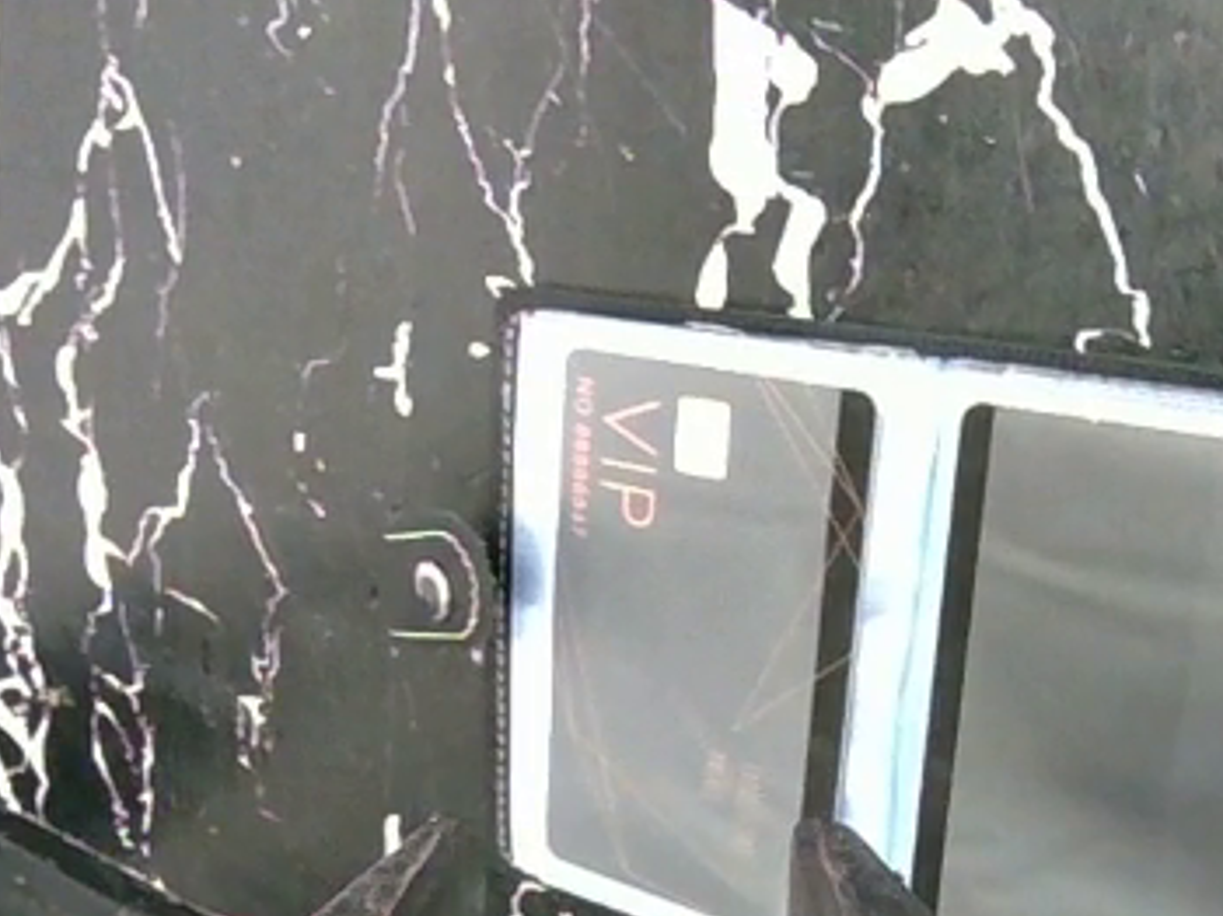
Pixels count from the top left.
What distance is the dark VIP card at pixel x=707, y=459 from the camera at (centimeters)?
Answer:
About 22.3 centimeters
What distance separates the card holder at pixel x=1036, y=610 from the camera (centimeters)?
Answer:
About 19.8 centimeters
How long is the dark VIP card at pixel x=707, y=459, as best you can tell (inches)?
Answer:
About 3.3 inches
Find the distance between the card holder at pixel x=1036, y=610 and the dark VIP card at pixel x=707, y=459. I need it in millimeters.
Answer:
About 54 millimeters
